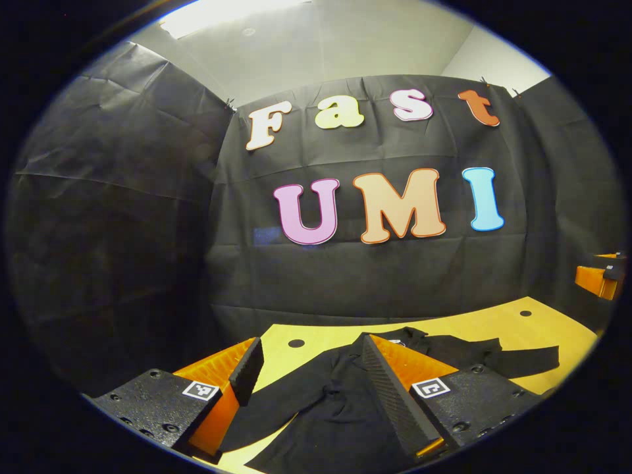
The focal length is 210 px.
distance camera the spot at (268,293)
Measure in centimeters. I'd estimate 85.9 cm.
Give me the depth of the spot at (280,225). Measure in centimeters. Looks like 87.9 cm.
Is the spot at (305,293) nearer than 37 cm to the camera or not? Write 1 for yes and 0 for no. 0
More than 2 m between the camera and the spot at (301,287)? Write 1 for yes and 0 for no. 0
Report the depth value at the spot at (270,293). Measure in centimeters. Roughly 85.8 cm from the viewpoint.
